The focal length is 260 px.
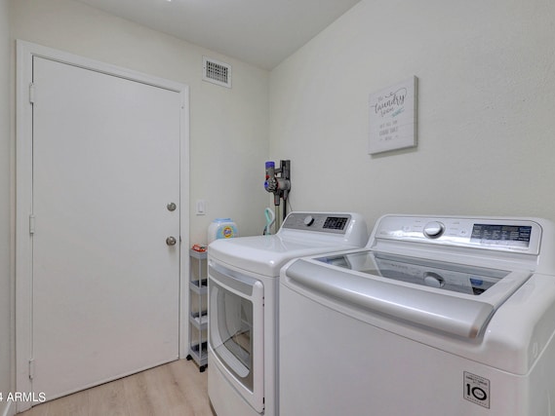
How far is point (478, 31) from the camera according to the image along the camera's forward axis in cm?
111

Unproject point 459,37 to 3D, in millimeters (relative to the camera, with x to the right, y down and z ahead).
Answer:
(842, -786, 1168)

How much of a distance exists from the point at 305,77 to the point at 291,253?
1.63 meters

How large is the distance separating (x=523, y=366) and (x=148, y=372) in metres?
2.20

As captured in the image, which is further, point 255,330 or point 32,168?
point 32,168

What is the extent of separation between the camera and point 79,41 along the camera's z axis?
68.2 inches

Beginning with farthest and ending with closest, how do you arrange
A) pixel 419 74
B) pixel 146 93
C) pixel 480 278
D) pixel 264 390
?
pixel 146 93 → pixel 419 74 → pixel 264 390 → pixel 480 278

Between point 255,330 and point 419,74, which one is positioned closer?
point 255,330

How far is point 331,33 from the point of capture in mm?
1853

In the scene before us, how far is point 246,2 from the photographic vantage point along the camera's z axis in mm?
1694

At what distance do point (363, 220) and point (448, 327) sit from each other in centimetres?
94

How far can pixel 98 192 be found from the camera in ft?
5.84

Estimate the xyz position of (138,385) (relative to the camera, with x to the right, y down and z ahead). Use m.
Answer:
(-0.93, 1.19, 1.78)

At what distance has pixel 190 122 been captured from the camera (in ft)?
7.02

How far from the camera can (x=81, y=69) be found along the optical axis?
1734 mm

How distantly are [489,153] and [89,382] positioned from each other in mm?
2619

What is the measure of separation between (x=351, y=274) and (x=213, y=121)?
1917 mm

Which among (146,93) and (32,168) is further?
(146,93)

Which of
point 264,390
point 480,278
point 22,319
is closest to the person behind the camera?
point 480,278

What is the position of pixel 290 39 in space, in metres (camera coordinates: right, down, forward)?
(0.10, -1.33, 2.05)

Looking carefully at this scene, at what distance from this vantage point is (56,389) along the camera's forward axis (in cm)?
166

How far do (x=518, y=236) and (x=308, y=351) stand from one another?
80 cm

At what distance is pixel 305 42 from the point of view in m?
2.08
